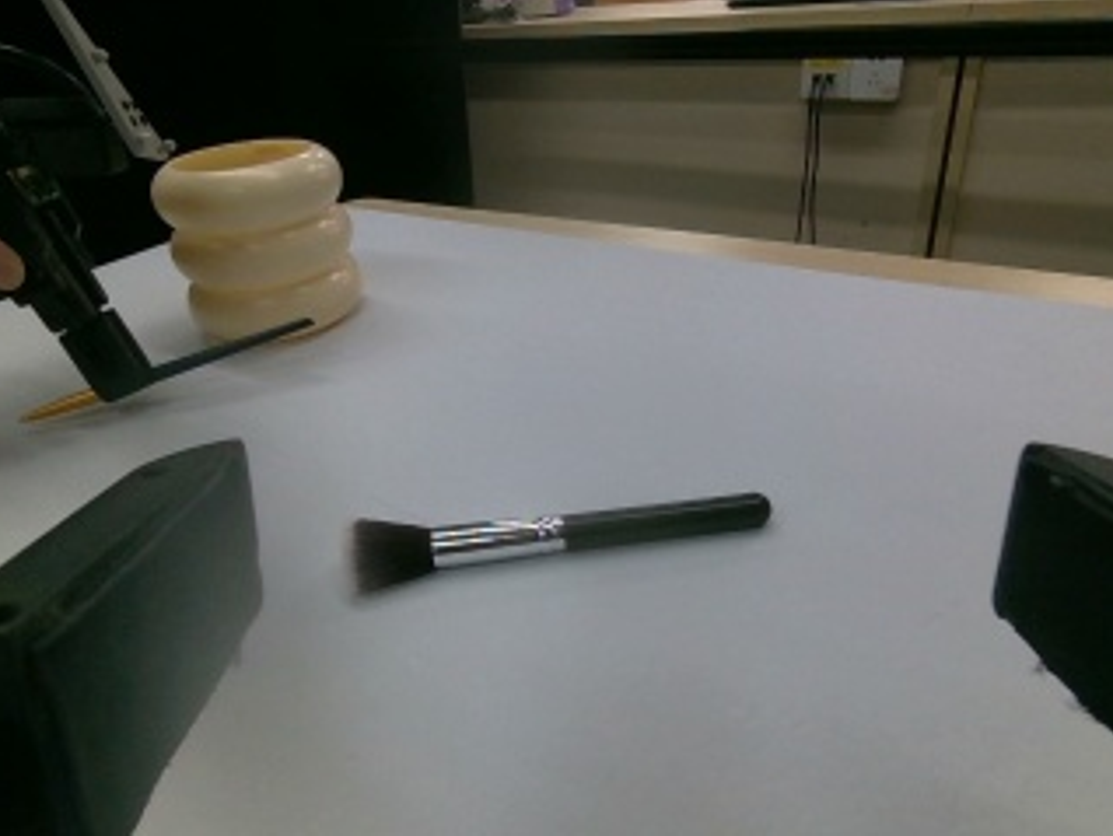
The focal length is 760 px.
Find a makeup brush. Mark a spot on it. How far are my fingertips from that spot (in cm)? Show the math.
Where the fingertips would meet: at (615, 459), depth ≈ 11.2 cm
Makeup brush: at (400, 550), depth ≈ 26.1 cm
Ahead = object depth - fingertip depth = 26.1 - 11.2 = 14.9 cm
Right of the fingertips ≈ -6.2 cm
Down from the fingertips ≈ 4.0 cm
Total distance = √(ahead² + right² + down²) = √(14.9² + (-6.2)² + 4.0²) = 16.6 cm
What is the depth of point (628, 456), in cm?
31.8
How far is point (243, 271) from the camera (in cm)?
41.3
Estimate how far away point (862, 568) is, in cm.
25.2
